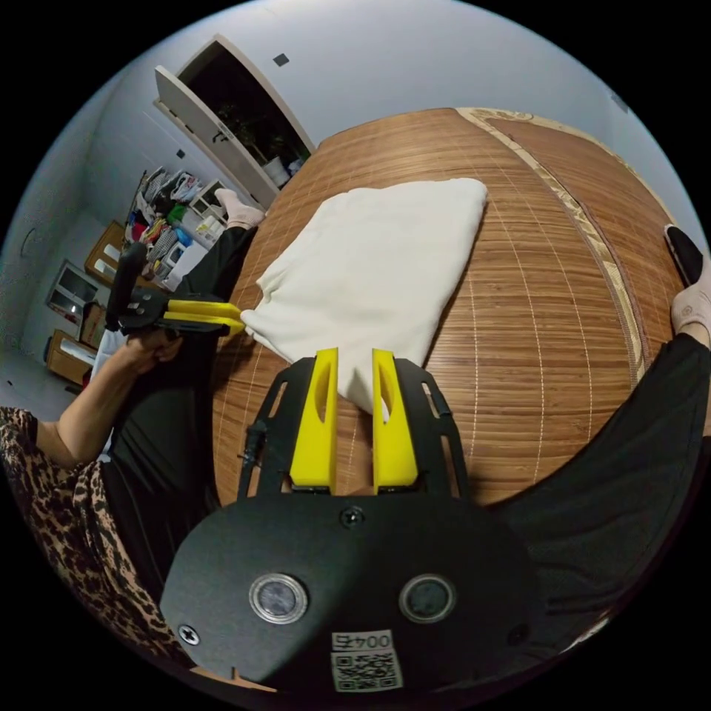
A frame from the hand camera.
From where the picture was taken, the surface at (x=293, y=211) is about 58 cm away.
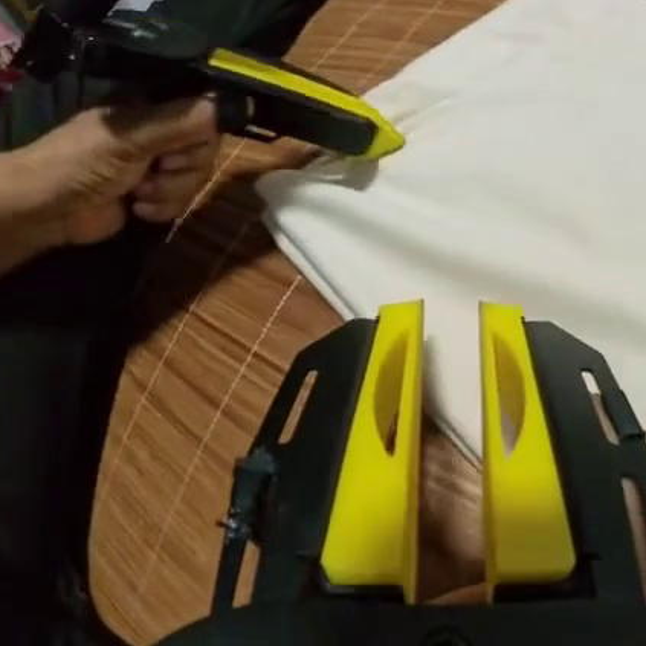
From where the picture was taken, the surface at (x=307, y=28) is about 52 cm away.
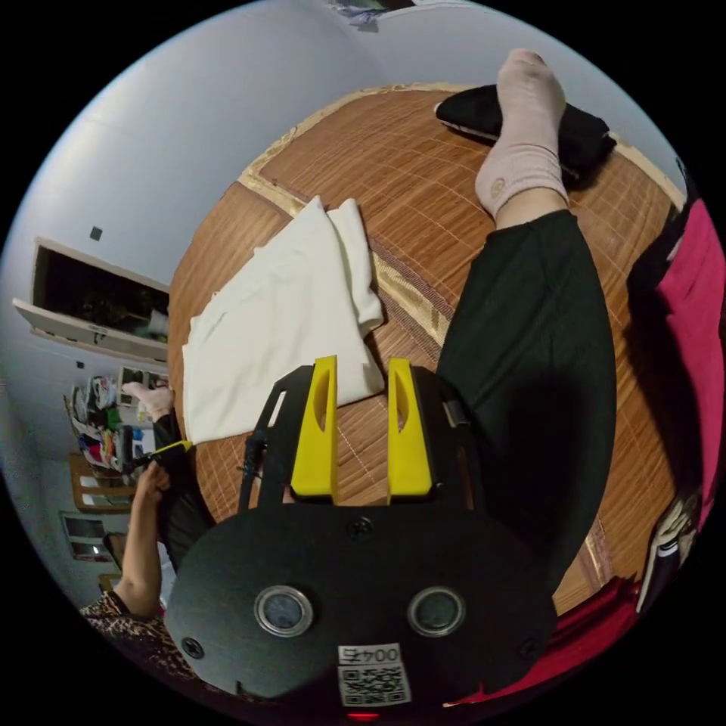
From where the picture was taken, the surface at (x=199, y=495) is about 53 cm away.
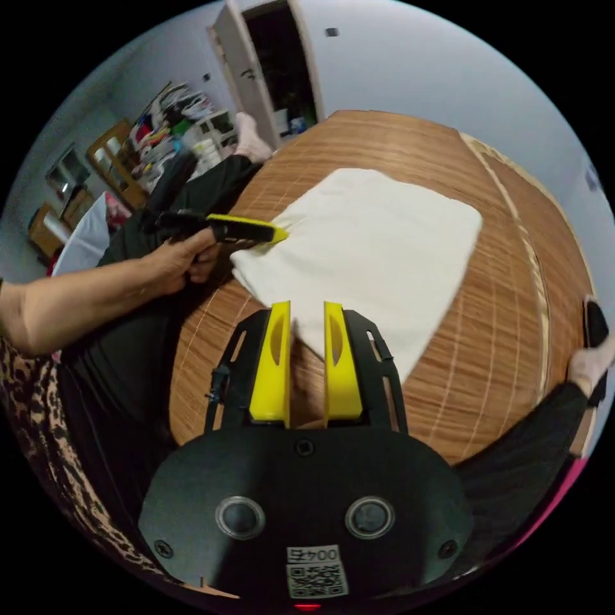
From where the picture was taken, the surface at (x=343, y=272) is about 29 cm away.
